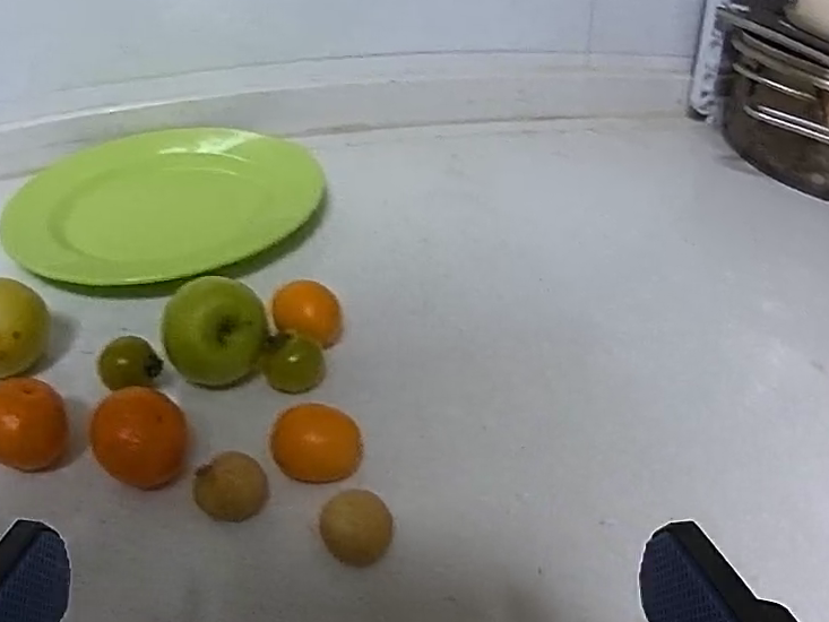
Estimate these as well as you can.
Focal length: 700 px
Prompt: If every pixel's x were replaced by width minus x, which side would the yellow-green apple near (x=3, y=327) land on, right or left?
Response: Right

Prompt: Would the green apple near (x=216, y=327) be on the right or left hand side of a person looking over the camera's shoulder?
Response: Left

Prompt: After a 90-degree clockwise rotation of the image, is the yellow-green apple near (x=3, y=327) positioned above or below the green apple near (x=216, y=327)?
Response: Above

